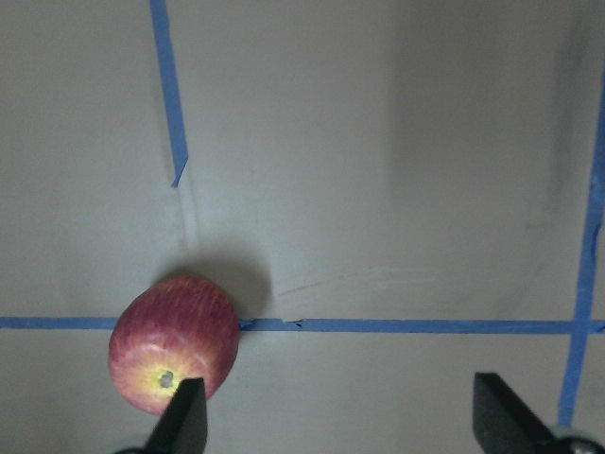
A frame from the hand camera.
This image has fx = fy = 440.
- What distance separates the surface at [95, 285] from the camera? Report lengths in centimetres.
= 29.2
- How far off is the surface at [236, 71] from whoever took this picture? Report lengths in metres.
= 0.232
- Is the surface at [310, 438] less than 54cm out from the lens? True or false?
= True
